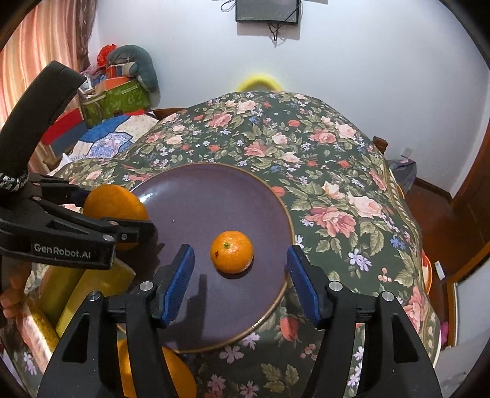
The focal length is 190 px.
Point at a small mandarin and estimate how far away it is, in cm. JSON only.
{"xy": [232, 251], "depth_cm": 13.2}
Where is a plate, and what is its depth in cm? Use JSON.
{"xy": [214, 196], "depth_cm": 19.7}
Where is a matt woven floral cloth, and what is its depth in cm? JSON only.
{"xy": [331, 171], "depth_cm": 28.2}
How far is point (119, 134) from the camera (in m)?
0.726
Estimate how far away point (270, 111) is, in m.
0.422
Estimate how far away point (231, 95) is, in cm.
48.5
